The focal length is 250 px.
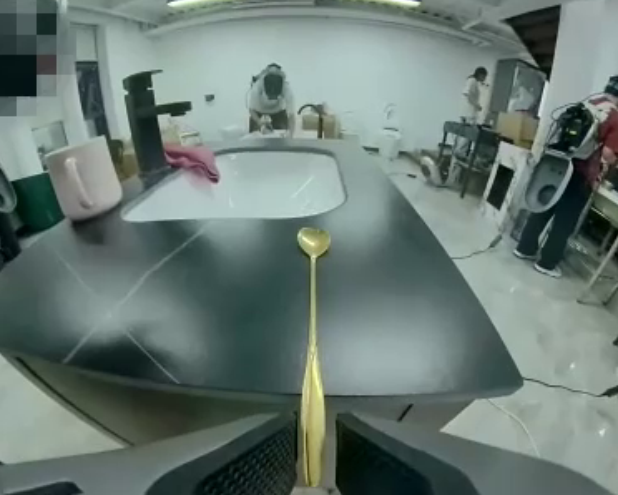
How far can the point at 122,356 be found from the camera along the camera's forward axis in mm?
115

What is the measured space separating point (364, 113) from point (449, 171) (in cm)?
230.8

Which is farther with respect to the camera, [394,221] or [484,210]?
[484,210]

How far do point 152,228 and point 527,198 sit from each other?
2318 millimetres

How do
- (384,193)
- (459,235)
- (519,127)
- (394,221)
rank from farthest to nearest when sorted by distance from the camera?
(519,127)
(459,235)
(384,193)
(394,221)

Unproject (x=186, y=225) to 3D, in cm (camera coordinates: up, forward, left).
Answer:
(2.5, 24.5, 12.4)

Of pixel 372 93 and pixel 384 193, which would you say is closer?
pixel 384 193

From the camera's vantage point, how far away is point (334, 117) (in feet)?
14.369

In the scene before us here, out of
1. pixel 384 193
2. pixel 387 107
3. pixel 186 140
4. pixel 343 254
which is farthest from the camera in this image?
pixel 387 107

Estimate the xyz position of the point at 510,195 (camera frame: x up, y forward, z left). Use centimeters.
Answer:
(56.1, 199.5, -187.7)

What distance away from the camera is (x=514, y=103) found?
2.722m

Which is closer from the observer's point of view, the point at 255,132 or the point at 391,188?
the point at 391,188

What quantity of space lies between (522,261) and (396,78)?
4149 mm

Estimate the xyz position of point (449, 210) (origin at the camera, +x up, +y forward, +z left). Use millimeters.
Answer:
(442, 2524, -1505)

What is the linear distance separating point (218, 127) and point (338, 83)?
8.168 feet

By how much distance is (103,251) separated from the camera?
20.5cm

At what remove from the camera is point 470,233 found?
2.074m

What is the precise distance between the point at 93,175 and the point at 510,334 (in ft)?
5.466

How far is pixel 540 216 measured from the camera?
63.80 inches

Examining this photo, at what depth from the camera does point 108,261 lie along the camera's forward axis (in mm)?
191

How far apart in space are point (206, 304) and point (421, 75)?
5.624m

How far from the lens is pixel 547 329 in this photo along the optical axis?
1.079 metres

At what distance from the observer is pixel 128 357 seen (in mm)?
115
